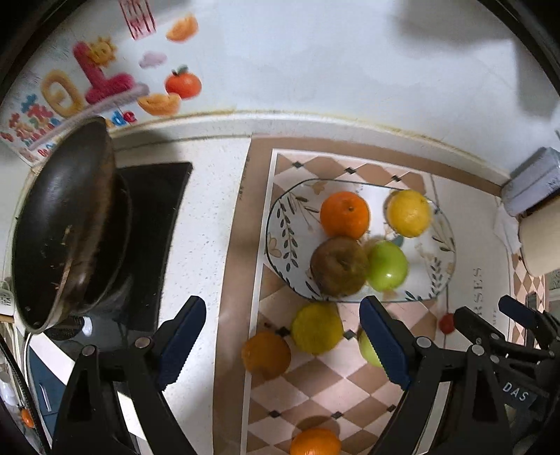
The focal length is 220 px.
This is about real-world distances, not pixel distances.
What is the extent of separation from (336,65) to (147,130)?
1.129 ft

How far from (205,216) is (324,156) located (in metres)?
0.208

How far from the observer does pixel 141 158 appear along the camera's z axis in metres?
0.339

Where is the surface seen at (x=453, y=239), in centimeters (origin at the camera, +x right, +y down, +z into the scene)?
(26.0, 0.2, 25.0)

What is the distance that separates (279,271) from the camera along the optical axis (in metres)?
0.242

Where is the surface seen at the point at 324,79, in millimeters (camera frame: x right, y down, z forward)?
(59, -218, 232)

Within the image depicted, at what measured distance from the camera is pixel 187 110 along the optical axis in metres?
0.295

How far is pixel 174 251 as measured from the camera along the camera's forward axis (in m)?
0.282

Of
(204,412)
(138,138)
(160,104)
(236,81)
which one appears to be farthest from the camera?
(138,138)

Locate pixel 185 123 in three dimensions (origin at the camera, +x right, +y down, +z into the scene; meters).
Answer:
(-0.168, -0.200, 0.309)

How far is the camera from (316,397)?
0.220 metres

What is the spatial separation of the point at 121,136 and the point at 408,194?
1.711 feet

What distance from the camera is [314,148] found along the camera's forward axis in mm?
329

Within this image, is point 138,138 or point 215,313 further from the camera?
point 138,138

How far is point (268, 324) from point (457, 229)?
1.147 feet

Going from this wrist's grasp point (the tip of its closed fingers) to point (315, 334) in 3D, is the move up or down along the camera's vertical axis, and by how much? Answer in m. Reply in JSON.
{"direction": "down", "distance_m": 0.062}

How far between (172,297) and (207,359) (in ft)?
0.317

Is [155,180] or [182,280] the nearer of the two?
[182,280]

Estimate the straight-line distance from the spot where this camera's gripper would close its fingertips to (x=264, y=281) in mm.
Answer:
141

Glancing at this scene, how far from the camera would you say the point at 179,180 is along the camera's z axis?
0.312 metres

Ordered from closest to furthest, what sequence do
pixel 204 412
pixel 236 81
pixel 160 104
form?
pixel 204 412, pixel 236 81, pixel 160 104

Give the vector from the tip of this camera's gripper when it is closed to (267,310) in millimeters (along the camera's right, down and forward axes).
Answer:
(-17, 56, 126)

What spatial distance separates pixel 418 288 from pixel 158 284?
36.1 centimetres

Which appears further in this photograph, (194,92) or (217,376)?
(194,92)

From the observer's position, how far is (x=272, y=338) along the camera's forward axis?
21.1cm

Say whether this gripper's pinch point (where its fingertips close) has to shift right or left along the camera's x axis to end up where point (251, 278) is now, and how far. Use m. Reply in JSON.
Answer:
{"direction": "left", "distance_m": 0.038}

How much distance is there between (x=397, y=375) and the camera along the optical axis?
63mm
